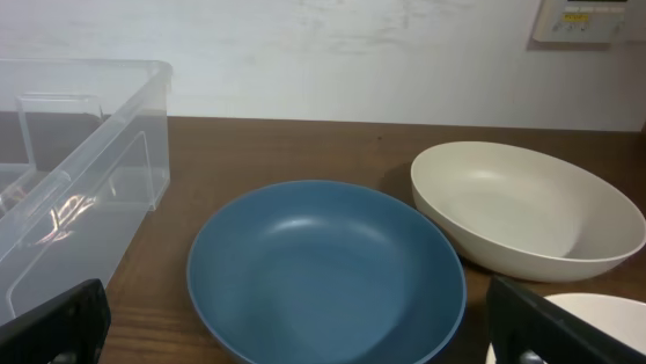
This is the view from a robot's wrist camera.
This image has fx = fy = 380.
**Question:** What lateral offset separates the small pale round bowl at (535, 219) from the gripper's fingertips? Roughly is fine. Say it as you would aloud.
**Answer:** right: twenty-six centimetres

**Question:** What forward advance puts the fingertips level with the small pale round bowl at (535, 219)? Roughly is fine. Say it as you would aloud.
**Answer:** twenty-seven centimetres

